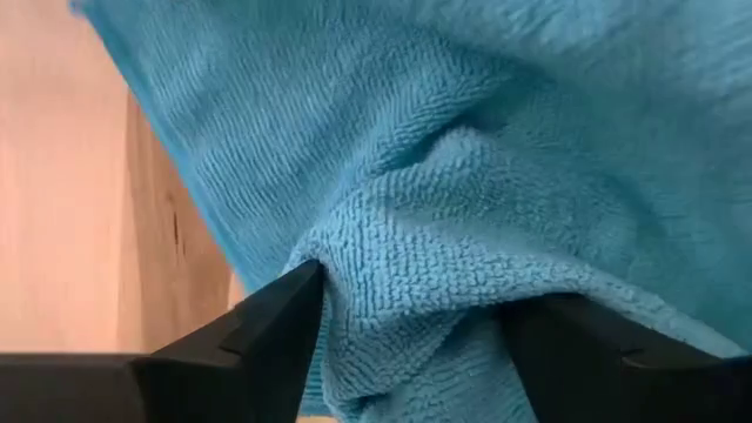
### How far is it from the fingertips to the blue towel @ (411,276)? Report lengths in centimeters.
2.7

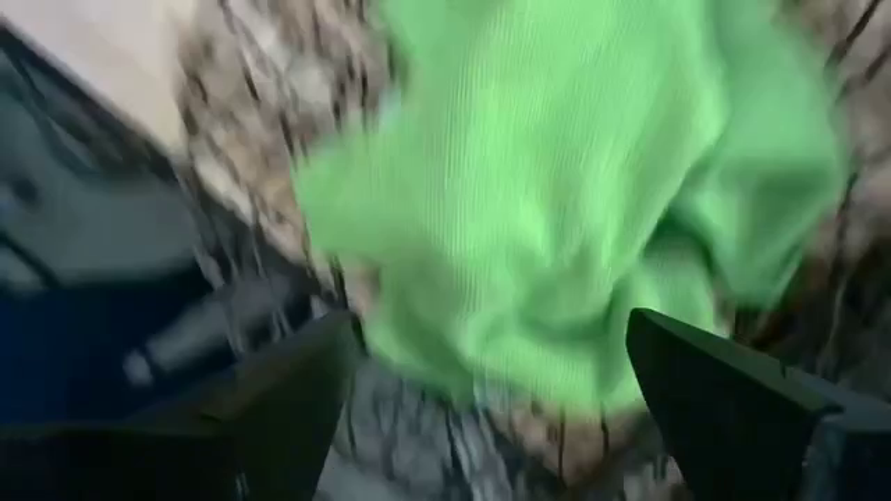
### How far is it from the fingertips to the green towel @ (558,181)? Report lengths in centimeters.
7.1

